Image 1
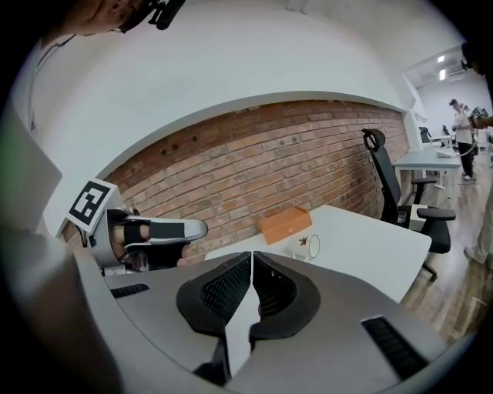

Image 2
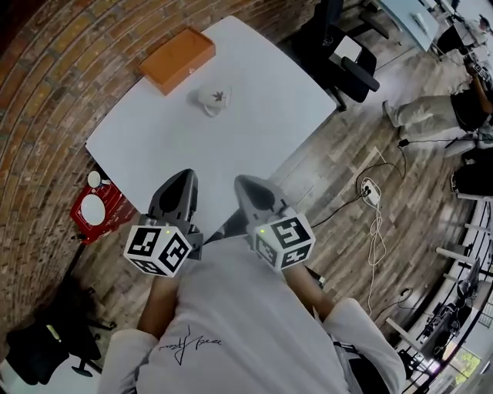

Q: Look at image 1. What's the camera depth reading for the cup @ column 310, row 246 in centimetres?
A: Seen from the camera, the cup @ column 310, row 246 lies at a depth of 34.2 centimeters.
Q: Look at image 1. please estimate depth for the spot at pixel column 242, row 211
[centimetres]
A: The estimated depth of the spot at pixel column 242, row 211 from the camera is 63.2 centimeters.
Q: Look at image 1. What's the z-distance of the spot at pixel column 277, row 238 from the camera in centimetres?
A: From the lens, the spot at pixel column 277, row 238 is about 51.9 centimeters away.
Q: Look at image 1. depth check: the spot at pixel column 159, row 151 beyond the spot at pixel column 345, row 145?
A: No.
